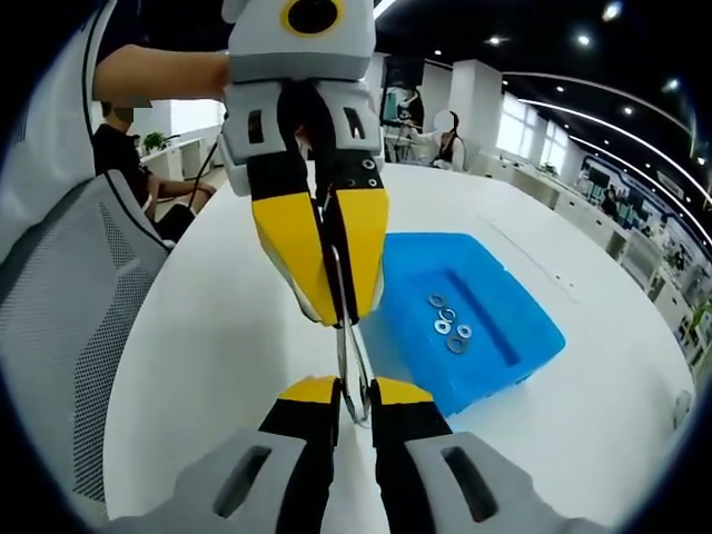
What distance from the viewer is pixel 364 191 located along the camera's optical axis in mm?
87

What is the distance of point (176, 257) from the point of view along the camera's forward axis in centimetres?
25.1

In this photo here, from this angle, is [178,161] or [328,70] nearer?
[328,70]

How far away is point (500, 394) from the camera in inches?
5.86

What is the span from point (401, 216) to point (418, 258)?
0.562 ft

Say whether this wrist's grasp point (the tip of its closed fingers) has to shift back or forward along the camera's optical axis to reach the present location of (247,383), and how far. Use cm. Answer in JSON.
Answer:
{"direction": "forward", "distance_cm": 1.9}

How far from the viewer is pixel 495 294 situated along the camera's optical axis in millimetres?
208

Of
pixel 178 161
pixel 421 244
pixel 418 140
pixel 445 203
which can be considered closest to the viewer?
pixel 421 244

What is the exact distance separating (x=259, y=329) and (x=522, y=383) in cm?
23.8

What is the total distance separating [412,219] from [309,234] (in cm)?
34.2

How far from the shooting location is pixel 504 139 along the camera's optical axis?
3.741m

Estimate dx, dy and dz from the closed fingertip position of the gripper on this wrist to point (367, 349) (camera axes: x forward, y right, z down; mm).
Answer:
(57, 4, 0)

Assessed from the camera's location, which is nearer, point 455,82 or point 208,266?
point 208,266

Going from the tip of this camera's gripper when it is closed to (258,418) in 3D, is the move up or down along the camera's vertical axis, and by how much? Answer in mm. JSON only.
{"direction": "down", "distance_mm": 35}

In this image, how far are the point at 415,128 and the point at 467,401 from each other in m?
2.137

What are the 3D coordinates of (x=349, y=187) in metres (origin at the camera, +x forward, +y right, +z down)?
(0.087, -0.003, -0.033)

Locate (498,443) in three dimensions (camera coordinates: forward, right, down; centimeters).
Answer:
(11.5, 10.3, 12.5)

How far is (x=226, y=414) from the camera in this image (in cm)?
12.1

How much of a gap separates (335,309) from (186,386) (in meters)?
0.153

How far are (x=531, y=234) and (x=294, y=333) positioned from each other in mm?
535

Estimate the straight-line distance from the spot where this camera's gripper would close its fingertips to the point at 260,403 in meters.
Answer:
0.076

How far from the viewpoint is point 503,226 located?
1.432ft

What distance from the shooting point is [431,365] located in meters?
0.132

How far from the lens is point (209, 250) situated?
0.270 m

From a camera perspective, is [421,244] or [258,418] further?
[421,244]

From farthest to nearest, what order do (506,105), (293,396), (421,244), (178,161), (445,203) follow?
(506,105) → (178,161) → (445,203) → (421,244) → (293,396)

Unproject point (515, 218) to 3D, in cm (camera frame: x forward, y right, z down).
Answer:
(49.8, 40.7, -14.0)
